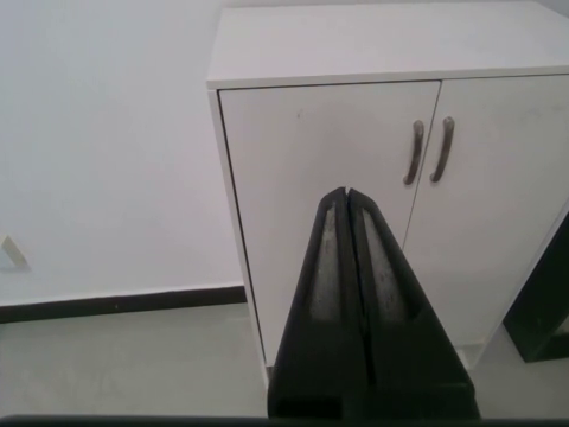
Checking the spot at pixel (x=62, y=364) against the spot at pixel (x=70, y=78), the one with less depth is the spot at pixel (x=70, y=78).
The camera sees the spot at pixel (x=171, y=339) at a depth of 113.2 centimetres.
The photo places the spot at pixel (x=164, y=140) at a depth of 82.8 centimetres.
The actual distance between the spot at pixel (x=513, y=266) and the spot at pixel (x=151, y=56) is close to 77.6 centimetres.
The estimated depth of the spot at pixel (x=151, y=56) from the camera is 71.7 centimetres.
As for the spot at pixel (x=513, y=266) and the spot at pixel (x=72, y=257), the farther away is the spot at pixel (x=72, y=257).
